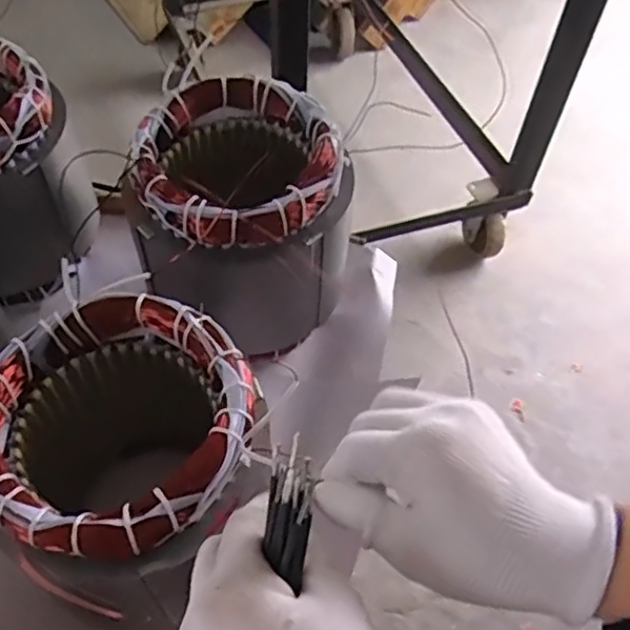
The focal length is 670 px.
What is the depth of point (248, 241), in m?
0.411
